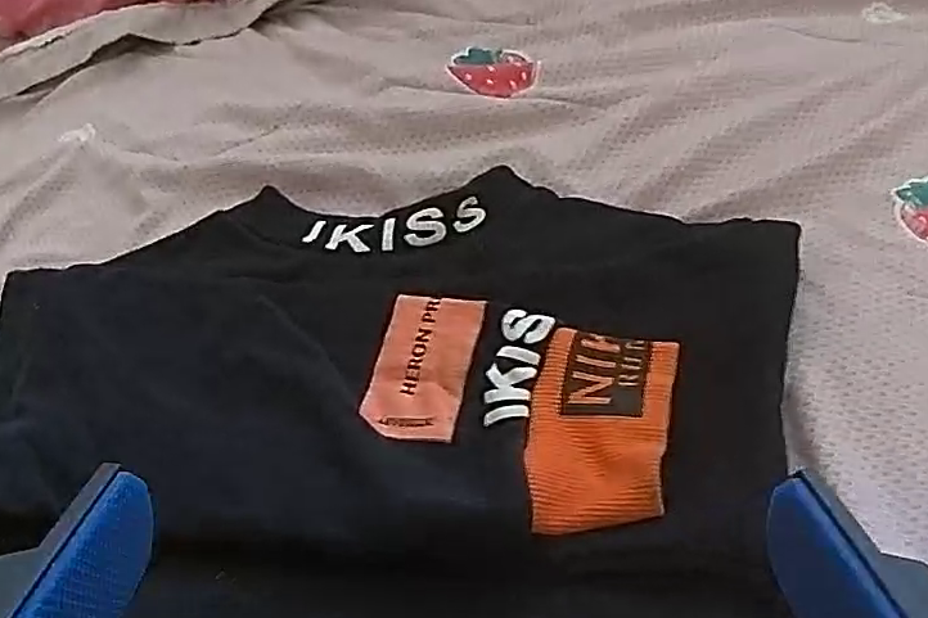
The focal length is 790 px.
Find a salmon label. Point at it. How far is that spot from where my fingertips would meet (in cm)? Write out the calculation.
Where the fingertips would meet: at (466, 478), depth ≈ 12.9 cm
Salmon label: at (413, 400), depth ≈ 31.7 cm
Forward = object depth - fingertip depth = 31.7 - 12.9 = 18.8 cm
Right of the fingertips ≈ -2.0 cm
Down from the fingertips ≈ 2.0 cm
Straight-line distance = √(forward² + right² + down²) = √(18.8² + (-2.0)² + 2.0²) = 19.0 cm
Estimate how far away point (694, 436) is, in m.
0.277
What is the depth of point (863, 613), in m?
0.079
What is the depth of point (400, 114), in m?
0.468
